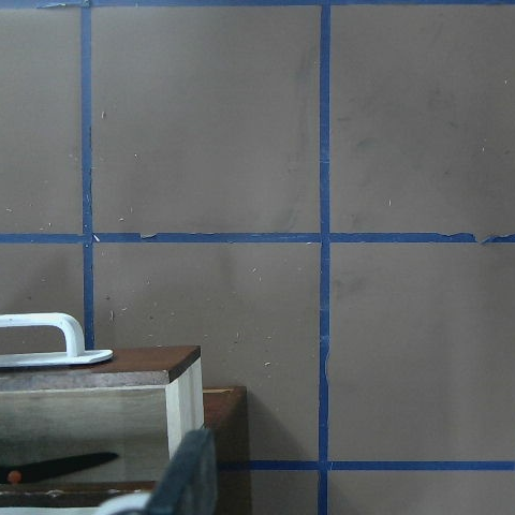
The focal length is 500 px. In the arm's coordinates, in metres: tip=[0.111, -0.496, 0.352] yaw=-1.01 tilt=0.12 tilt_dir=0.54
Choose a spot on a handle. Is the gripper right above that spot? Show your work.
Handle: pixel (61, 321)
Going straight down, the gripper lands at: (339, 320)
Offset right in the picture ≈ -0.222 m
Offset up in the picture ≈ 0.017 m
Picture right, in the arm's axes = (cos(yaw), sin(yaw)) = (cos(-1.01), sin(-1.01)) = (0.532, -0.847)
Picture up, in the arm's axes = (-sin(yaw), cos(yaw)) = (0.847, 0.532)
Move = offset right × picture right + offset up × picture up = -0.222 × (0.532, -0.847) + 0.017 × (0.847, 0.532) = (-0.104, 0.197) m
Goal = tip + move = (0.111, -0.496) + (-0.104, 0.197) = (0.007, -0.299) m
Length of the move = √((-0.104)² + 0.197²) = 0.223 m
Lined up (within 0.02 m)? 0.223 ≥ 0.02, so no
